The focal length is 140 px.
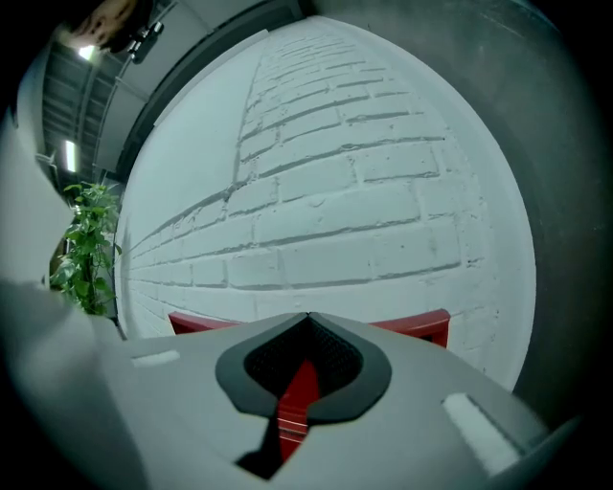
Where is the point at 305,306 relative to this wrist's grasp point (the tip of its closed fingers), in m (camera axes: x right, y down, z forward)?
(0.003, 0.032, 0.078)

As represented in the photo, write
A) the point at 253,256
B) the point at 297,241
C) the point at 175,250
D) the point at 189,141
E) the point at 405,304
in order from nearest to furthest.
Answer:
the point at 405,304 → the point at 297,241 → the point at 253,256 → the point at 175,250 → the point at 189,141

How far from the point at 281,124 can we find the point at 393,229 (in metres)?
0.281

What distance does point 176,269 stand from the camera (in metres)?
0.302

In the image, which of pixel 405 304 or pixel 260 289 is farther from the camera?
pixel 260 289

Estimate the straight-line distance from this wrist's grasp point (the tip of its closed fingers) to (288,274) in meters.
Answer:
0.094

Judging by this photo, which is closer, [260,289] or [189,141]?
[260,289]

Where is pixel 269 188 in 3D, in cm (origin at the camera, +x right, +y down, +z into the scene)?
(-6.4, -9.2, 22.6)

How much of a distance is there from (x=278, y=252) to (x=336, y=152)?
0.568 ft

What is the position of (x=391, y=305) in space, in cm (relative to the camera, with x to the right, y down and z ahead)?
(9.9, 7.4, 15.0)

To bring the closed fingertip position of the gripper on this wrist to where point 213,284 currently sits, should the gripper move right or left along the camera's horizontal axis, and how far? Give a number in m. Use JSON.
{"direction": "left", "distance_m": 0.178}

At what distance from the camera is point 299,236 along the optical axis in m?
0.198

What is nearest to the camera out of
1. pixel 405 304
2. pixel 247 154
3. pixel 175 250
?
pixel 405 304

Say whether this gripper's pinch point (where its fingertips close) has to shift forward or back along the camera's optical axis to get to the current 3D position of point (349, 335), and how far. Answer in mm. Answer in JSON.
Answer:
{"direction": "back", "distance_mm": 39}

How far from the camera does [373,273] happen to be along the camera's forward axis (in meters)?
0.162

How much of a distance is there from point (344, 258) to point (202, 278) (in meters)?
0.283

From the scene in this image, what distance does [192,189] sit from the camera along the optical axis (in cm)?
30.5

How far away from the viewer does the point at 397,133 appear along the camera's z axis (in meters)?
0.166

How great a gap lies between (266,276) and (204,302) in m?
0.177

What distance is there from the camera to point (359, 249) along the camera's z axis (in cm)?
17.1

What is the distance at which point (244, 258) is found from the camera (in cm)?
22.5

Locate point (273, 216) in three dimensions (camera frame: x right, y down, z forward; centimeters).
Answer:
(-5.3, -4.1, 21.6)

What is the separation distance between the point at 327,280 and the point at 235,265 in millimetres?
158

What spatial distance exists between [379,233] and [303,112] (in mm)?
271

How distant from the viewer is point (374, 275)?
0.161m

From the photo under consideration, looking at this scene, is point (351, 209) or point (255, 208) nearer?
point (351, 209)

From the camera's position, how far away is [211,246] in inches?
10.14
